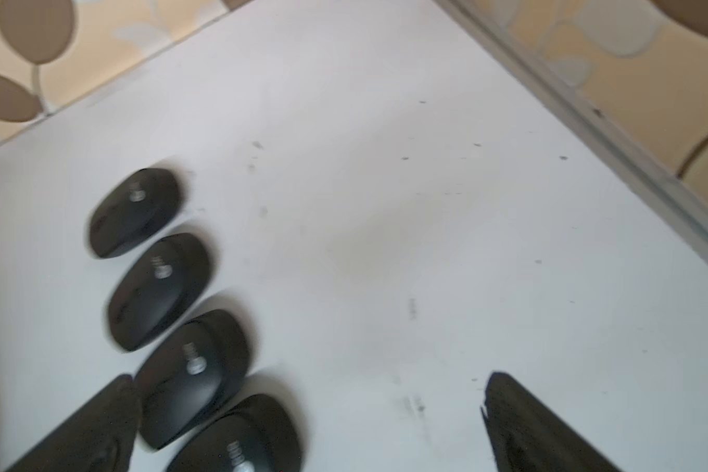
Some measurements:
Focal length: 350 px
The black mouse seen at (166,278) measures 5 cm across.
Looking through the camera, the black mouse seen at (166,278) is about 27 cm away.
